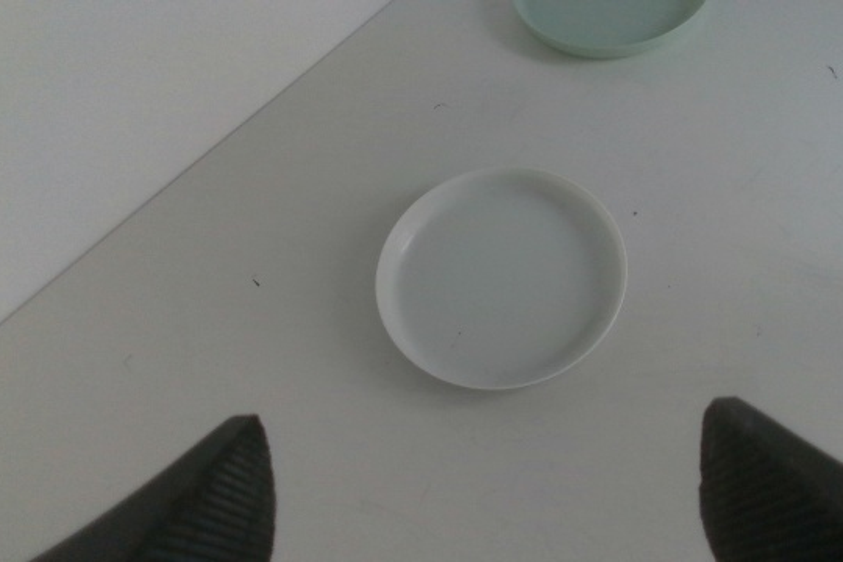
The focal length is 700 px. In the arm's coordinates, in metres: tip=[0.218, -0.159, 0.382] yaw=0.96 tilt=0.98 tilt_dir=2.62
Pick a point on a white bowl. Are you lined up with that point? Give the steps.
White bowl: at (498, 278)
Spot straight below the gripper: below the image
Gap right in the image ≈ -0.030 m
Gap up in the image ≈ 0.267 m
Image right, in the arm's axes = (cos(yaw), sin(yaw)) = (cos(0.96), sin(0.96)) = (0.574, 0.819)
Image up, in the arm's axes = (-sin(yaw), cos(yaw)) = (-0.819, 0.574)
Move = gap right × image right + gap up × image up = -0.030 × (0.574, 0.819) + 0.267 × (-0.819, 0.574) = (-0.236, 0.129) m
Goal = tip + move = (0.218, -0.159) + (-0.236, 0.129) = (-0.018, -0.030) m
Length of the move = √((-0.236)² + 0.129²) = 0.269 m
Lined up (within 0.02 m)? 0.269 ≥ 0.02, so no
